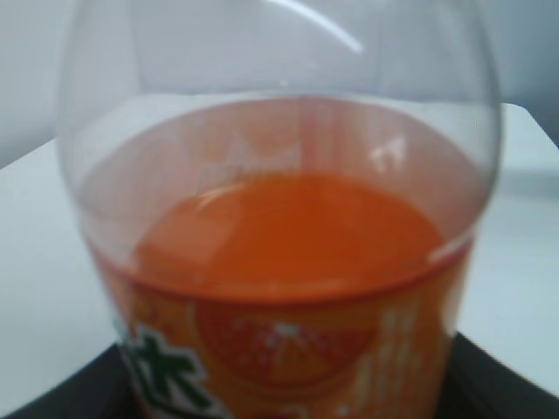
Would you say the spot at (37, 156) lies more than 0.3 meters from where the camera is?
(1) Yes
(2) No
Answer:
1
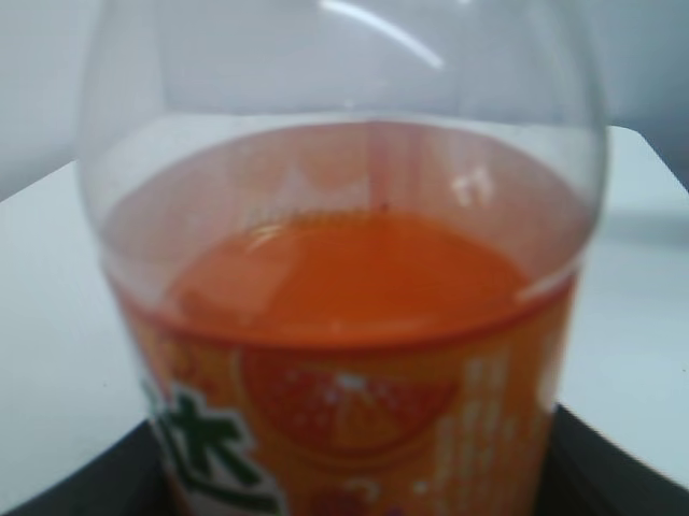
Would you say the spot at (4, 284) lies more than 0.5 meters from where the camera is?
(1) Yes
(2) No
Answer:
2
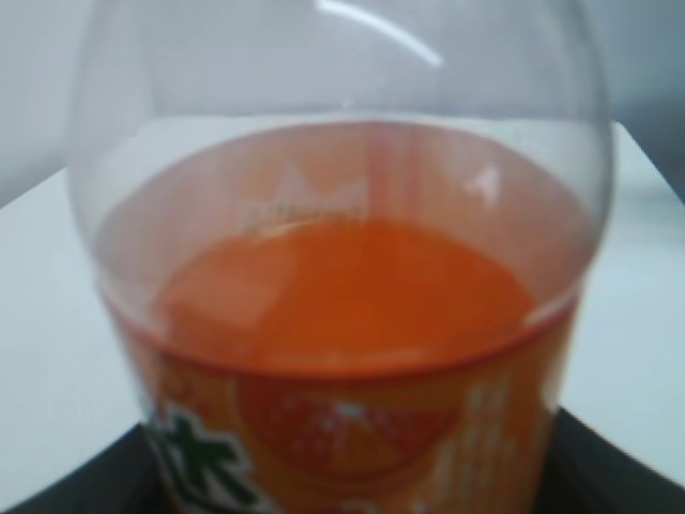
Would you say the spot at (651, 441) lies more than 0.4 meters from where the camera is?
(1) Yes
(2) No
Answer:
2
